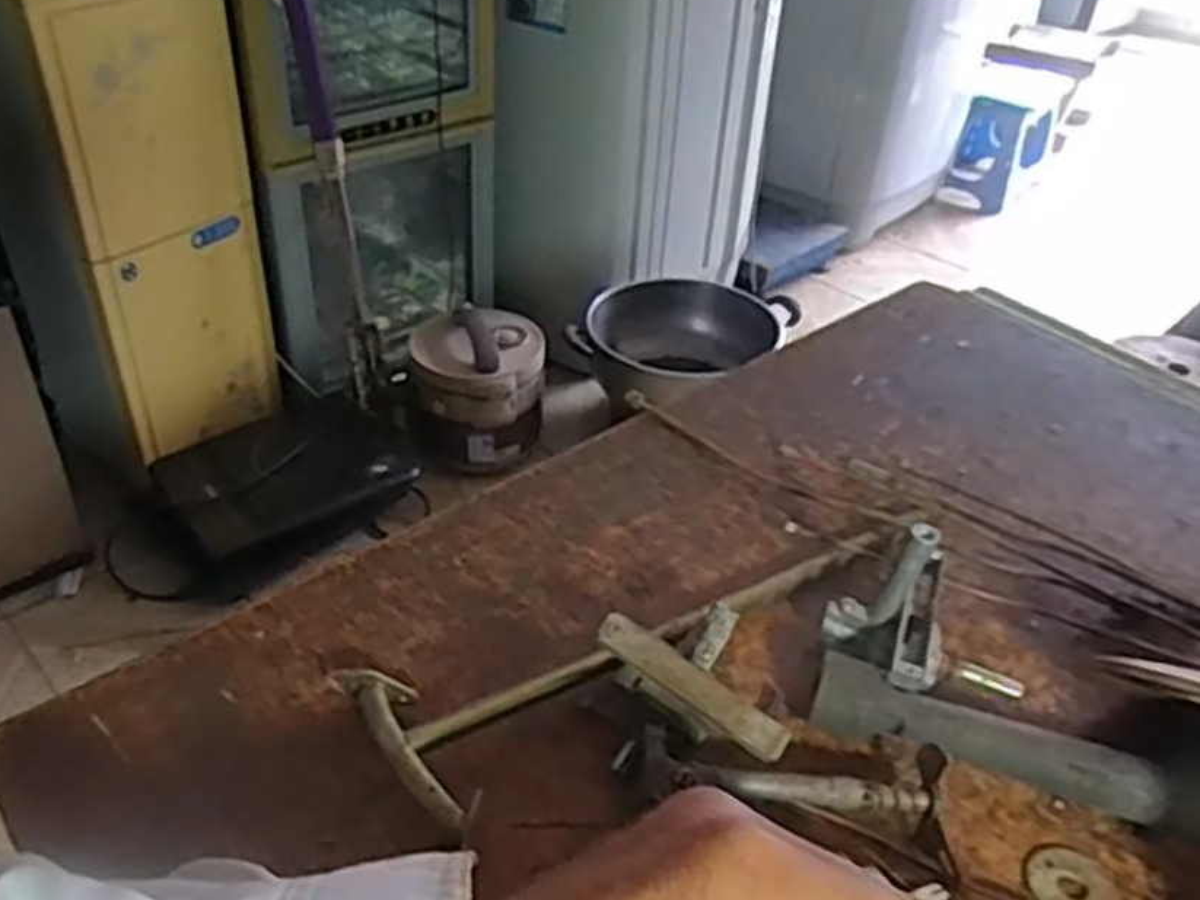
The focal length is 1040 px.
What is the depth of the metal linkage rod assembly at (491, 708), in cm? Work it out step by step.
Edge pixels: (333, 680), (893, 530)
Physical size ≈ 24.1 cm
Size in the image = √((893 - 333)² + (680 - 530)²) = 580 px
Distance = focal length · physical size / size in the image = 1040 · 24.1 / 580 = 43.2 cm
